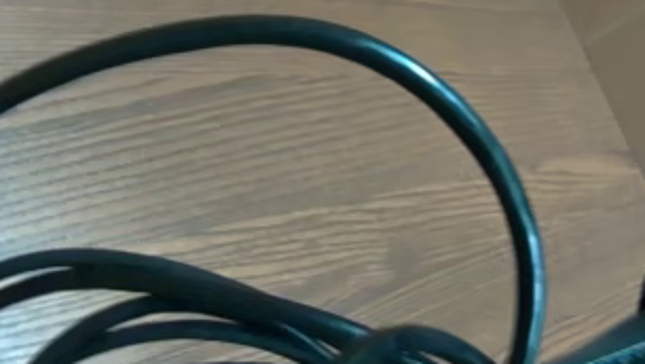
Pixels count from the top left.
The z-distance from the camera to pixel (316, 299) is 51.2cm.
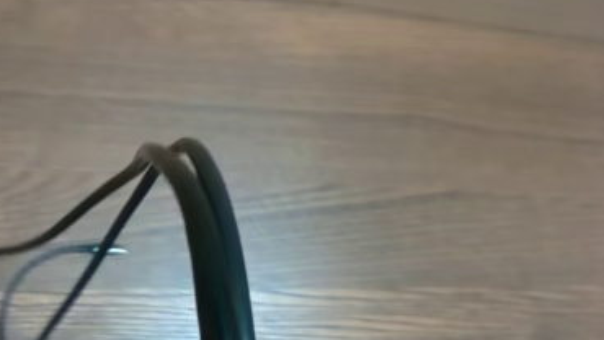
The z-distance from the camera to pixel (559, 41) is 83.7cm.
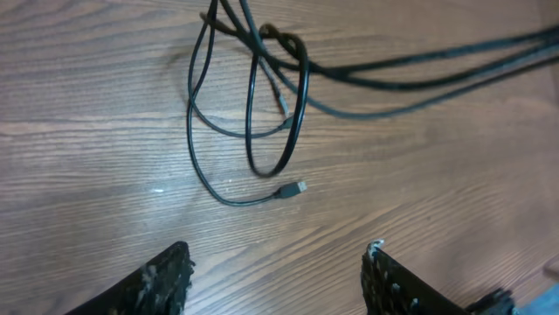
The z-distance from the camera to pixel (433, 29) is 54.1cm.
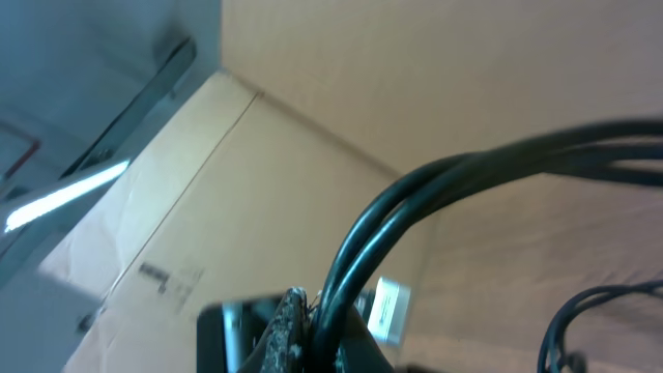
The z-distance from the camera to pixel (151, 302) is 69.6cm.
